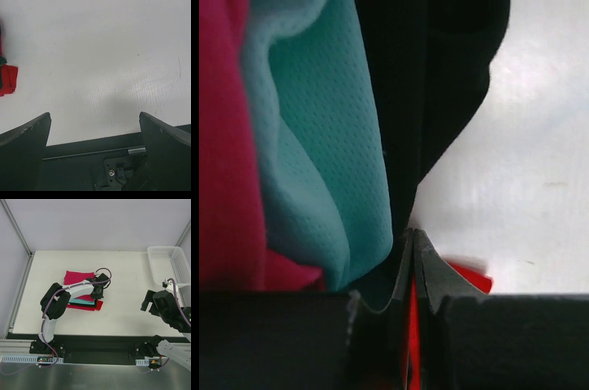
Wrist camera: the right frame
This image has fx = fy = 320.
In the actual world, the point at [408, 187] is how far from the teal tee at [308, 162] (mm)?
43 millimeters

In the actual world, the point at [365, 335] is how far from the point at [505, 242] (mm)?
118 millimeters

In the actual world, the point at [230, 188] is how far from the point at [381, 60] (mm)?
68 millimeters

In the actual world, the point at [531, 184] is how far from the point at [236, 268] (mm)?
114 millimeters

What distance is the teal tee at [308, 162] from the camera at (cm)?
9.9 centimeters

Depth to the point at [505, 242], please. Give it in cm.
14.6 centimeters

